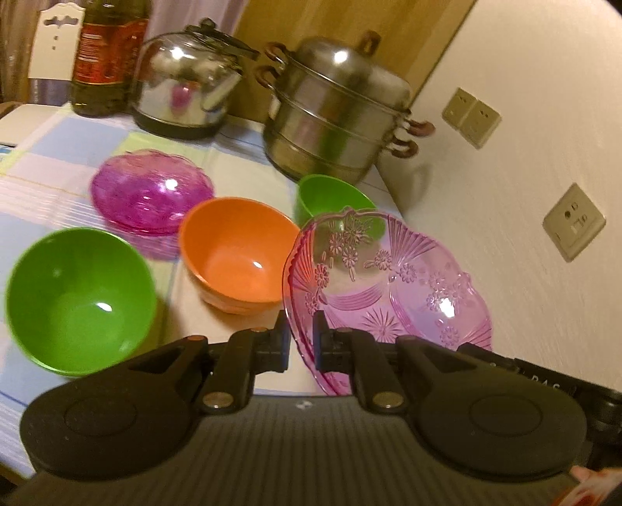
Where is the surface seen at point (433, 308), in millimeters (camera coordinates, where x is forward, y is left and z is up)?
(228, -112, -54)

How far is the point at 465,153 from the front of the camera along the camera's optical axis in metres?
0.53

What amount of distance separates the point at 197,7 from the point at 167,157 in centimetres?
129.7

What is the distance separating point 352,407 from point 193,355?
0.05 meters

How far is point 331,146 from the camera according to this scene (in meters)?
0.52

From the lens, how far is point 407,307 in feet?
0.76

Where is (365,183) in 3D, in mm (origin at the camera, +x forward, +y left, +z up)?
(728, -162, 163)

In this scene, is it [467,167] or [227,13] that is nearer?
[467,167]

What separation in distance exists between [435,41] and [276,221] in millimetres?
685

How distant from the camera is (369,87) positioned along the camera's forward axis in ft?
1.48

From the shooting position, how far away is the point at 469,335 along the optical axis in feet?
0.66

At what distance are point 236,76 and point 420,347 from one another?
0.50 m

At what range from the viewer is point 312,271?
0.640 ft

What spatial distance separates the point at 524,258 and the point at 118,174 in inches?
25.69

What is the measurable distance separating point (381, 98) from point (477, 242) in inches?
12.59

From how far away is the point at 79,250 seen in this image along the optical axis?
0.770ft

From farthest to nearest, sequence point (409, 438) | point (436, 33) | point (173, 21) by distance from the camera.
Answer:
point (173, 21)
point (436, 33)
point (409, 438)

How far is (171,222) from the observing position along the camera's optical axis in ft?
1.20

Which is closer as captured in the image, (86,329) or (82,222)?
(86,329)

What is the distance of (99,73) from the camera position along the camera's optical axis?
1.304ft

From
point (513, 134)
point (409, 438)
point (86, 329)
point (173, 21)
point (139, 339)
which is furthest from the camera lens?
point (173, 21)

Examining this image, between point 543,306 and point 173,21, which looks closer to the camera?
point 543,306

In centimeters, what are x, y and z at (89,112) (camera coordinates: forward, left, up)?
(45.0, 46.1, 28.9)
